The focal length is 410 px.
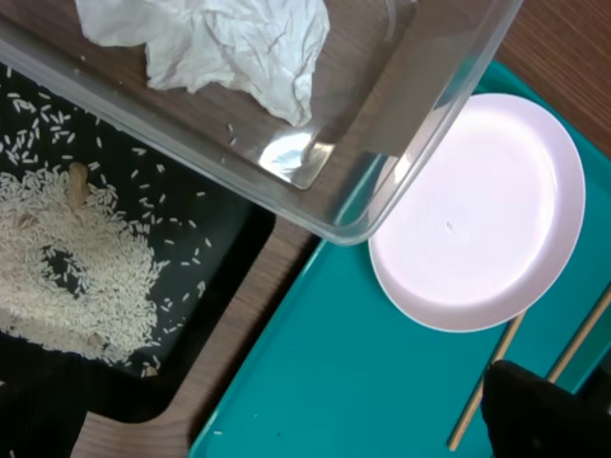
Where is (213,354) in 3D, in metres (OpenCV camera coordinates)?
(-0.072, 0.097, 0.317)

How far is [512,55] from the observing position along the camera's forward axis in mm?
324

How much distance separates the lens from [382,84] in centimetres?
30.5

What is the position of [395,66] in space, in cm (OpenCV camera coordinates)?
(6.5, -11.8, 30.4)

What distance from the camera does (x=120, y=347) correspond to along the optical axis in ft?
0.978

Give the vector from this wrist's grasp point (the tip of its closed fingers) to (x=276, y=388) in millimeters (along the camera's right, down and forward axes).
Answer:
(-19, 96, 241)

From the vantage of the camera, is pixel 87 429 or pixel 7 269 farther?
pixel 87 429

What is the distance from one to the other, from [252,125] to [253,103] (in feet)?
0.048

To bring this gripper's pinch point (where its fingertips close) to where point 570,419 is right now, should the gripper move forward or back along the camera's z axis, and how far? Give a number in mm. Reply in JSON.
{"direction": "back", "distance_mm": 25}

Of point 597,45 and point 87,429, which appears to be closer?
point 87,429

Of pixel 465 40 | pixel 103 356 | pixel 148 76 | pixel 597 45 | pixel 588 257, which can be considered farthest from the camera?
pixel 588 257

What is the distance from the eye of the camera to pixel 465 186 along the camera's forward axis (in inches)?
13.18

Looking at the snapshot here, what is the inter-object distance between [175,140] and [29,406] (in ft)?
0.459

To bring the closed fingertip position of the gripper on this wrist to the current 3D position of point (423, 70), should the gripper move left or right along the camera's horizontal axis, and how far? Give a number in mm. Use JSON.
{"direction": "right", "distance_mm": 80}

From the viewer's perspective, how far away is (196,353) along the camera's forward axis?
0.309 metres

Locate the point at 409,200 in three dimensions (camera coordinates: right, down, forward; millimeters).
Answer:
(80, -22, 324)

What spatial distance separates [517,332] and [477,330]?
5.8 centimetres

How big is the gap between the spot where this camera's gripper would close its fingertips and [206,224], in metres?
0.212

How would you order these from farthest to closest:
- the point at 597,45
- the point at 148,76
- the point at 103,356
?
the point at 597,45
the point at 103,356
the point at 148,76

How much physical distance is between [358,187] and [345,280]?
0.243 ft

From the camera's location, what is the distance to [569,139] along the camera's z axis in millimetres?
330

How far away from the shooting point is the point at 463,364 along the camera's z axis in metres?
0.376

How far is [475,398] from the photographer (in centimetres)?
38.5

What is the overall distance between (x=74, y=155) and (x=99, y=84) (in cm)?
4.9

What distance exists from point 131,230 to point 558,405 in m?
0.267

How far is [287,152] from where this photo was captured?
0.976 ft
